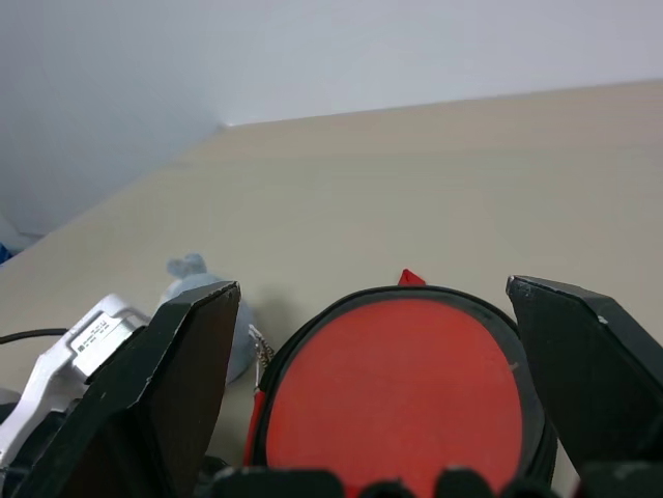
Distance of the point at <404, 359> from the lens? Give it in centimeters. Round it. Return JSON.
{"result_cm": 23}
how about the point at <395, 354>, is it farther than 9.3 cm from the camera
Return JSON.
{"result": true}
Range to the point at <407, 455>? Give it in centimeters. Round it. Return JSON.
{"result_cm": 19}
which is deeper the point at <609, 386> or the point at <437, 331>
Return JSON.
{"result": "point at <437, 331>"}
What's the as-the-crow-flies distance from the point at <609, 386> to the point at <407, 455>? Give it in centimeters. Round it. Return JSON.
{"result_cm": 14}
which one closer to camera, the point at <454, 342> or the point at <285, 301>? Return JSON.
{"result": "point at <454, 342>"}
How far are the point at <437, 331> and the point at <395, 354> from each other? Give it in centimeters. Round it. Return JSON.
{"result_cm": 3}
